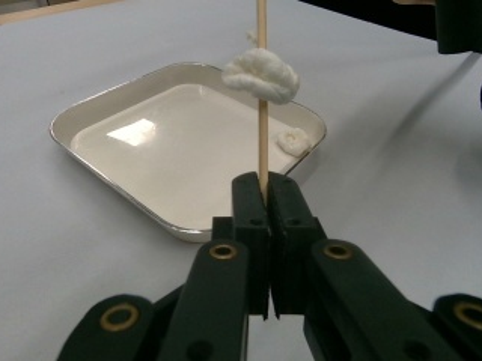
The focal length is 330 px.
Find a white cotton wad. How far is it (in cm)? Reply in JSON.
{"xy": [292, 140], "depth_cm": 23.6}
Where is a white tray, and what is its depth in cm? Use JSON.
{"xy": [161, 134], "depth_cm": 24.1}
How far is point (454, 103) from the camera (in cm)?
32.0
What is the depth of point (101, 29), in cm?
38.3
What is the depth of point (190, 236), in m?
0.17
